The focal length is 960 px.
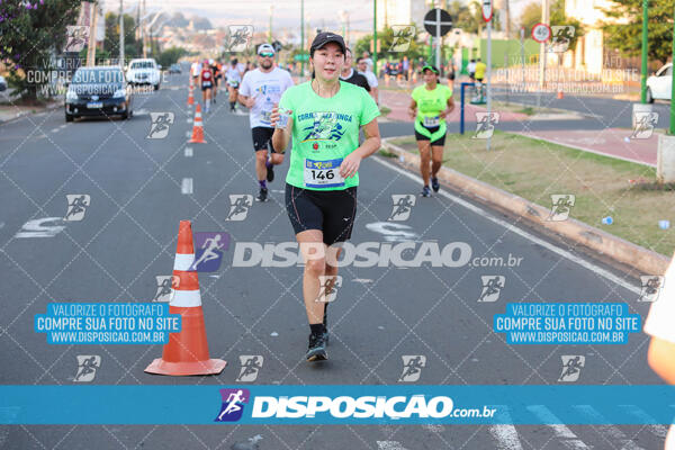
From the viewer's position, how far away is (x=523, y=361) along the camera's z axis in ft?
20.4

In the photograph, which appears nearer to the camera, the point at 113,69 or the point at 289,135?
the point at 289,135

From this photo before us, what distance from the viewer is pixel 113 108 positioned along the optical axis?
2966 cm

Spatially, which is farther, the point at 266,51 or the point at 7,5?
the point at 7,5

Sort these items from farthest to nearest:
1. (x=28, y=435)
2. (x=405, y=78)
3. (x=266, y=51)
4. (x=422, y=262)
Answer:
(x=405, y=78), (x=266, y=51), (x=422, y=262), (x=28, y=435)

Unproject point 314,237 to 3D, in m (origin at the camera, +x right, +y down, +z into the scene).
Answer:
(-0.15, 0.08, 6.29)

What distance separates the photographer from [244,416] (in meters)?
5.20

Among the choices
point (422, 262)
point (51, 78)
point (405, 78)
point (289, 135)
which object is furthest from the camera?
point (405, 78)

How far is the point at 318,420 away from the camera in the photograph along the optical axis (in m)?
5.19

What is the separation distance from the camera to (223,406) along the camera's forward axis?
17.4ft

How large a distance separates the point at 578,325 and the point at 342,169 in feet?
7.88

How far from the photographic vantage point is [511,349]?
6.49m

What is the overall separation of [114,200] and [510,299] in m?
7.01

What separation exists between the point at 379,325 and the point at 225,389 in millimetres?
1781

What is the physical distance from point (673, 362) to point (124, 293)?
14.2 feet

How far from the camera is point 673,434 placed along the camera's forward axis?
4859 mm

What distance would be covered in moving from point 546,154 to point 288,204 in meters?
11.9

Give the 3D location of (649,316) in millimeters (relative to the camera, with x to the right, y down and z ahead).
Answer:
(2368, 695, 7309)

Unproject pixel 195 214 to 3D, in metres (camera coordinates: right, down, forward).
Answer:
(-1.76, -0.13, 11.90)

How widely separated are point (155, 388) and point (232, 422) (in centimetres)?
68

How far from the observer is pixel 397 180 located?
15820 mm

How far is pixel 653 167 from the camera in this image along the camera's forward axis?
14953 millimetres
